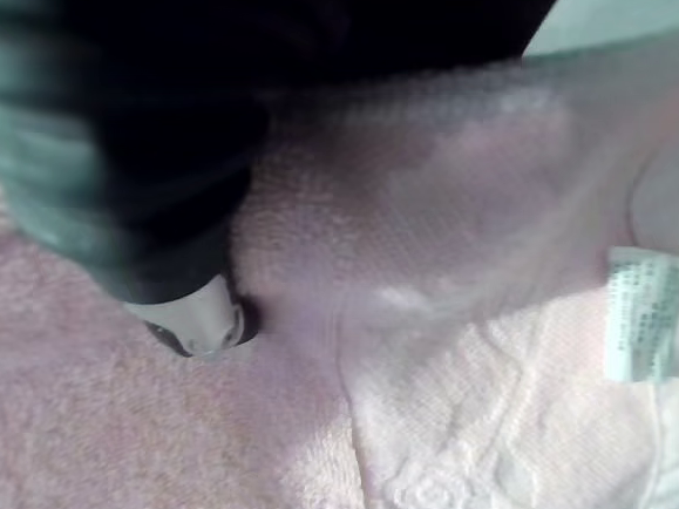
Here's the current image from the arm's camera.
Operator: does point (33, 14) sit closer to the lens than point (279, 325) does
(yes/no)
Robot: Yes.
Operator: Along the viewing direction, how far away is point (563, 419)? (in cm)
Robot: 11.4 centimetres.
Operator: At what distance from the camera does the white printed label at (639, 314) appear? (in cm)
Robot: 11.0 centimetres.
Operator: Need depth of point (19, 466) from the camera. (in cm)
Robot: 9.5 centimetres.
Operator: Is point (89, 392) less than 20 centimetres away from where the picture was taken? (yes/no)
Robot: Yes.
Operator: What is the distance between point (653, 66) and the white printed label at (639, 314), measured point to point? (in cm)
Robot: 6.9 centimetres.
Operator: Please report the distance between the lens and point (653, 66). (in cm)
Robot: 9.6 centimetres.
